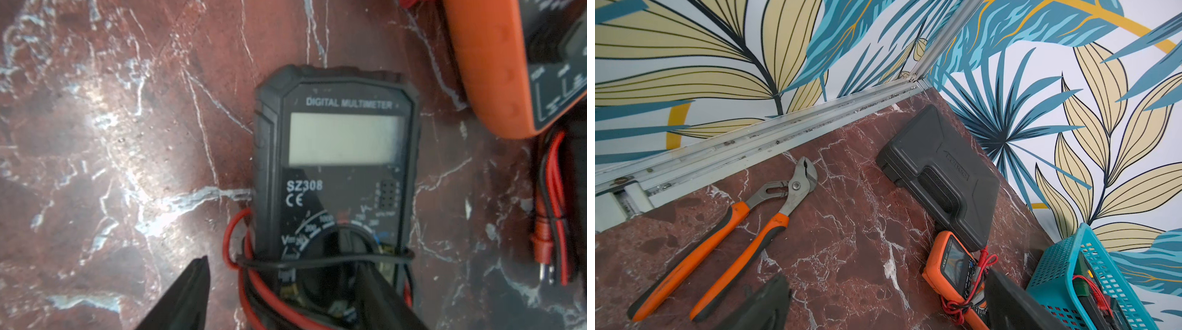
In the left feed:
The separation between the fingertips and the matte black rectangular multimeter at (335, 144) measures 0.051 m.
